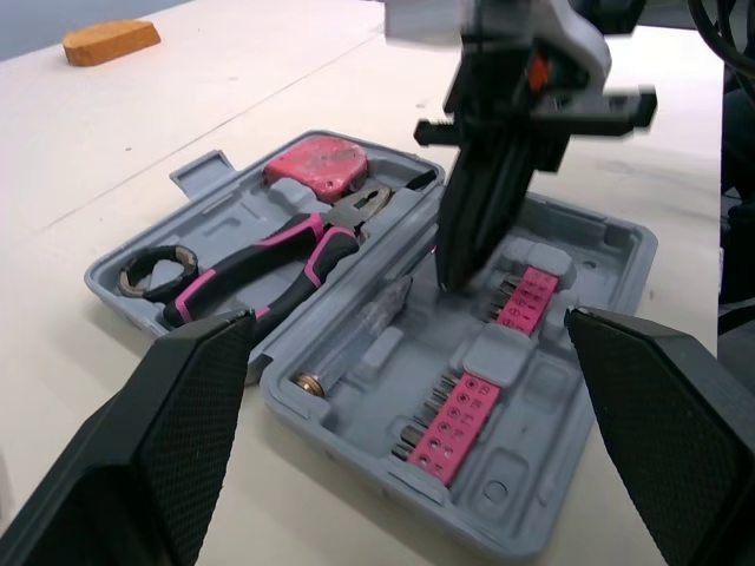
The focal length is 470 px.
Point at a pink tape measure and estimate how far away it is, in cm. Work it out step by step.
Pixel: (315, 164)
Endpoints: (282, 154), (363, 180)
Size in the image = sqrt((363 - 282)^2 + (180 - 154)^2) = 85 px
True size ≈ 6.1 cm
Distance = focal length * true size / size in the image = 470 * 6.1 / 85 = 33.7 cm
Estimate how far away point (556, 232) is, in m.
0.268
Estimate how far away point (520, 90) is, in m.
0.173
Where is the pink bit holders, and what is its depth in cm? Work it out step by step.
Pixel: (464, 421)
Endpoints: (438, 413), (476, 439)
Size in the image = sqrt((476 - 438)^2 + (439 - 413)^2) = 46 px
True size ≈ 1.6 cm
Distance = focal length * true size / size in the image = 470 * 1.6 / 46 = 16.3 cm
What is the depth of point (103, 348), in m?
0.220
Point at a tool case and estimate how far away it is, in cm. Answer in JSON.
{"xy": [595, 252], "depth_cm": 25.2}
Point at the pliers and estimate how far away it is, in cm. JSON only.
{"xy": [266, 252], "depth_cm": 24.8}
